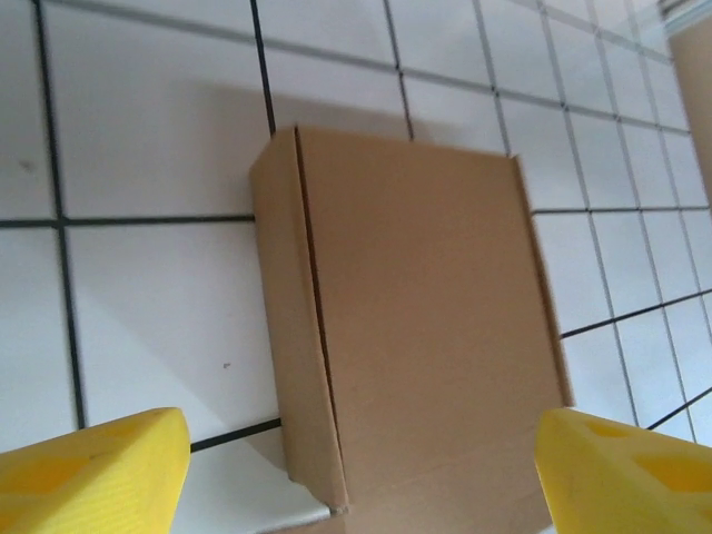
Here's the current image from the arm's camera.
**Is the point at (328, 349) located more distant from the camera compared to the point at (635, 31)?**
no

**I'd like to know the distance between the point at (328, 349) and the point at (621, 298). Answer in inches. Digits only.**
13.5

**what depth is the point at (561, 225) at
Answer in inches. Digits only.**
14.5

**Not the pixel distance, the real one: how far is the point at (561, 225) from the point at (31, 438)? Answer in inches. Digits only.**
14.7

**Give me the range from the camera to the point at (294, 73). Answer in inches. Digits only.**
9.8

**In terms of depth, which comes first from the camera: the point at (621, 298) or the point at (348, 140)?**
point at (348, 140)

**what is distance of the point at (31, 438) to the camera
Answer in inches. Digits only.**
6.3

